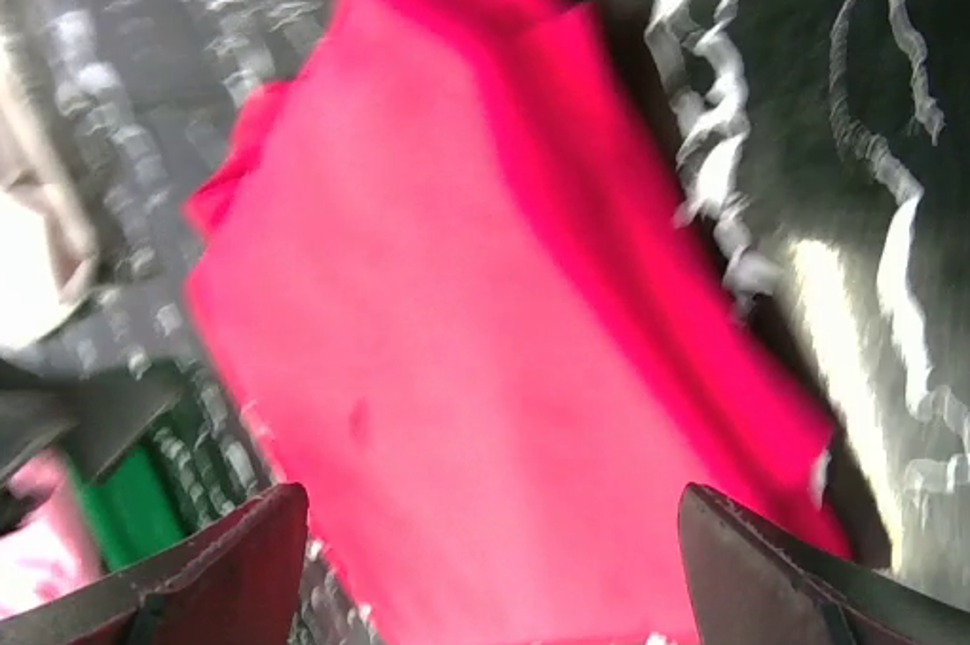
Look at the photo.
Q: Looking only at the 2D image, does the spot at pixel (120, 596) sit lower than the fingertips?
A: Yep
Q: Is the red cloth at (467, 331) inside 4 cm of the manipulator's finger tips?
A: Nope
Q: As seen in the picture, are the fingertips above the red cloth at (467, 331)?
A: Nope
